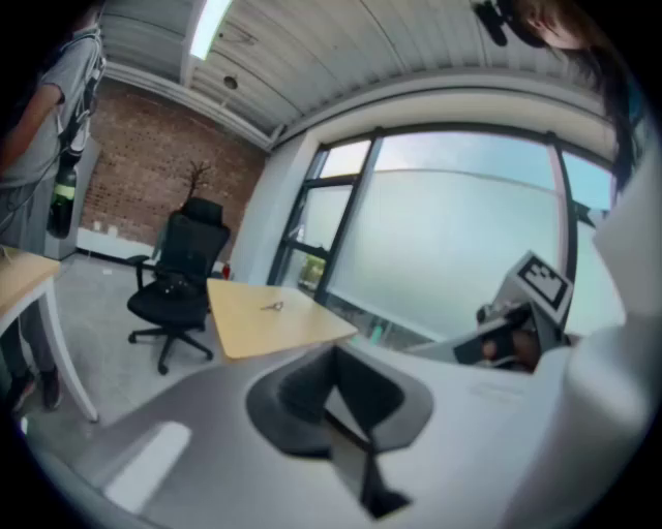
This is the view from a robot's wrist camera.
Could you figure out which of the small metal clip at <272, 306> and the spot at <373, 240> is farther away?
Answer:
Measured from the camera, the farther of the small metal clip at <272, 306> and the spot at <373, 240> is the spot at <373, 240>.
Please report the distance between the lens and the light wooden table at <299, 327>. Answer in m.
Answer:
Measured from the camera, the light wooden table at <299, 327> is 0.616 m away.
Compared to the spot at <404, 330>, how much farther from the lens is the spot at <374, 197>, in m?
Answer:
The difference in camera distance, the spot at <374, 197> minus the spot at <404, 330>, is 0.332 m.
